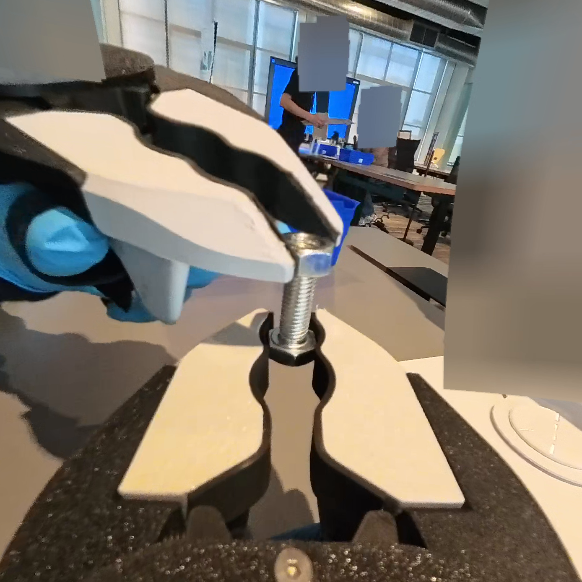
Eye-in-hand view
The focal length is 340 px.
- How far away does pixel 381,253 sit from the point where this was shot? (in inches) Use a full sentence.
- Pixel 381,253 has a depth from the camera of 27.0 inches.
- Depth order question: does pixel 372,213 come after pixel 381,397 going away from the camera?
- Yes.
- What depth does the camera see pixel 245,378 at? (in inches) Use a full sentence.
- The camera sees pixel 245,378 at a depth of 3.5 inches.
- Would pixel 279,189 be more than 10 inches from the camera in this shot?
- No.
- Which is at less depth: pixel 78,278 or pixel 182,455? Use a full sentence.
- Comparing pixel 78,278 and pixel 182,455, the smaller distance from the camera belongs to pixel 182,455.
- Estimate the real-world distance between pixel 381,253 and pixel 182,455. (in inches) Use a full sentence.
- The segment joining pixel 381,253 and pixel 182,455 has a length of 26.0 inches.
